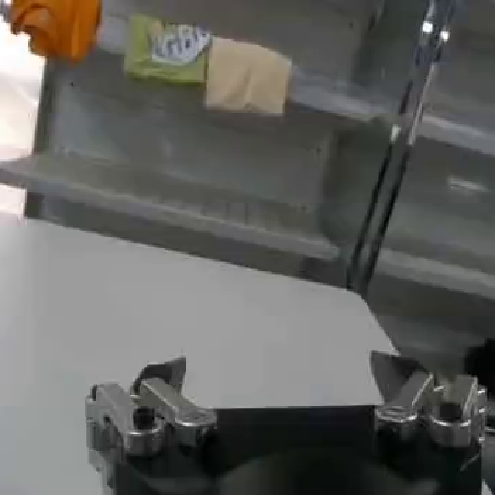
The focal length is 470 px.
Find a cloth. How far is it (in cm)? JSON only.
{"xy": [59, 43], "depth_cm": 103.7}
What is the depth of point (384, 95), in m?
1.164
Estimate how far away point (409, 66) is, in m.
1.030
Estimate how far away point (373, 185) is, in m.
1.126
